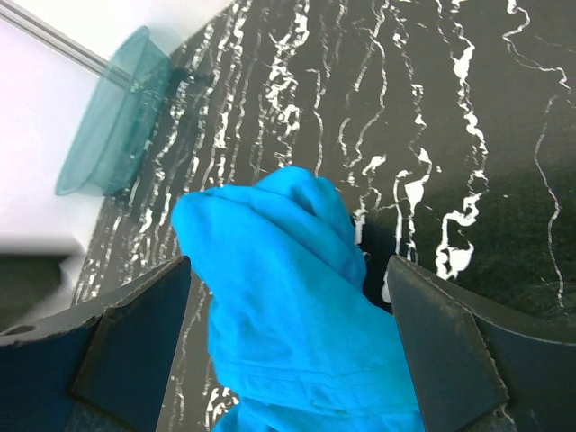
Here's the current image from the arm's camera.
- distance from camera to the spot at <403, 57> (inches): 12.5
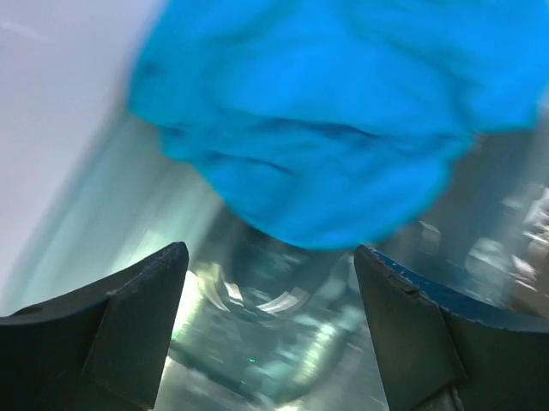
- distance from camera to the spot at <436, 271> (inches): 11.0
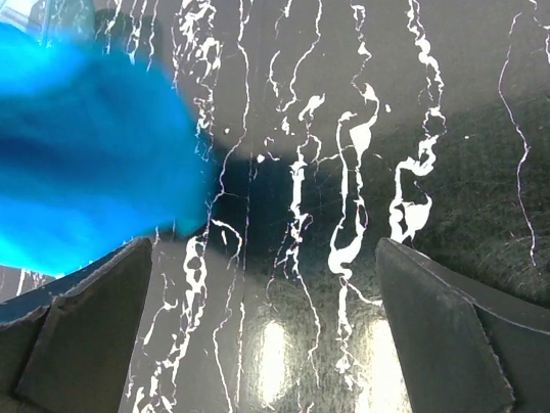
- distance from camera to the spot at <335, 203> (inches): 9.8
